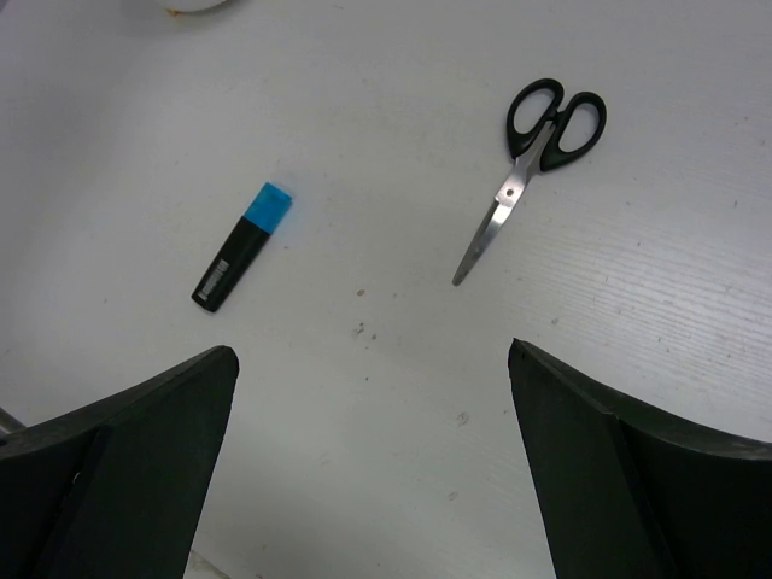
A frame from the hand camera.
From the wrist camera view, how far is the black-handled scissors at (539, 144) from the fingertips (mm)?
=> 235 mm
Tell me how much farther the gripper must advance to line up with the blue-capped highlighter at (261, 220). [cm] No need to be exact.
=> 19 cm
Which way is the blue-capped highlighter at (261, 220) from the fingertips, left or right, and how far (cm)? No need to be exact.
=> left by 9 cm
